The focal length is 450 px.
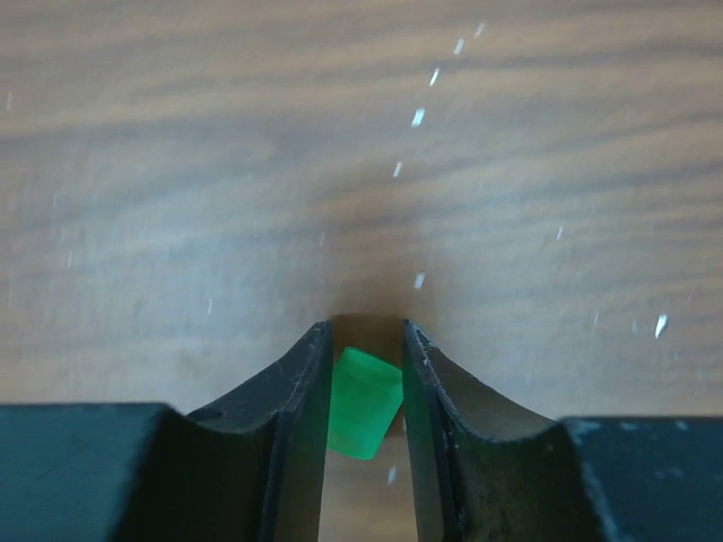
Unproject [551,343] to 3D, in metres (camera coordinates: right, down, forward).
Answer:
(0.064, 0.023, 0.155)

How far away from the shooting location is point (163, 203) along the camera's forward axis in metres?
0.15

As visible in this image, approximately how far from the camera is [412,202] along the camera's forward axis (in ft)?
0.50

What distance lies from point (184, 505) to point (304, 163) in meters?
0.13

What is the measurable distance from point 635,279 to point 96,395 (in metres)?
0.20

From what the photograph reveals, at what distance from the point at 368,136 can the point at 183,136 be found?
2.47 inches

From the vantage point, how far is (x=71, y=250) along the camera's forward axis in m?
0.15

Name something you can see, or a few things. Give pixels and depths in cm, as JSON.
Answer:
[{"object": "small green cap", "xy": [364, 401], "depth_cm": 14.3}]

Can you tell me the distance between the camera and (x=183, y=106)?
0.15 meters

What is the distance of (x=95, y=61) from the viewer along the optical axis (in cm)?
14.8

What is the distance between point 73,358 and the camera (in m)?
0.16

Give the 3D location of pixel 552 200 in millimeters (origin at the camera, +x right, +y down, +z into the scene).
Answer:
(62, -26, 151)

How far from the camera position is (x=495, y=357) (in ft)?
0.51

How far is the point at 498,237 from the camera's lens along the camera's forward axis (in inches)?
5.99

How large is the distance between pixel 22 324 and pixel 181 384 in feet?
0.20
